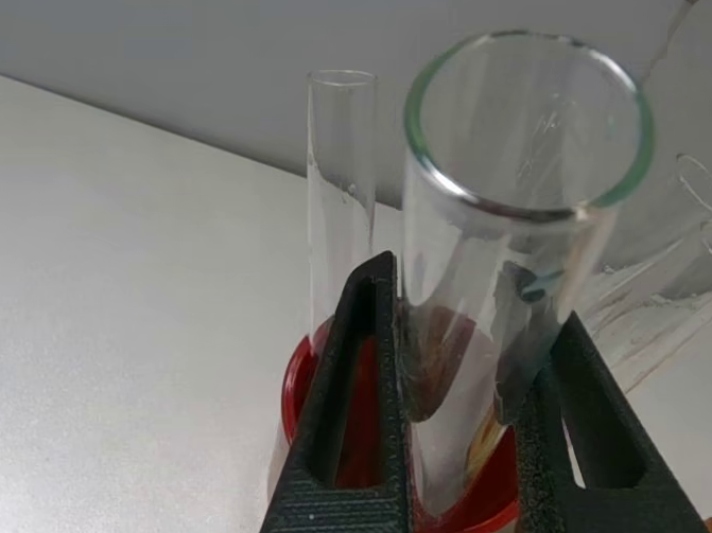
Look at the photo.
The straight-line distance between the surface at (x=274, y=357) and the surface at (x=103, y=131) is 17.1 cm.
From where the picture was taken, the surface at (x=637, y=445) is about 8.3 cm away.
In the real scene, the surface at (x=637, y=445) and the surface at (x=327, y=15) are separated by 28.3 cm, point to point.
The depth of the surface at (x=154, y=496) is 26.7 cm.
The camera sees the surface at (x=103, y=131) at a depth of 39.1 cm.
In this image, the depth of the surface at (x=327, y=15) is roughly 32.4 cm.
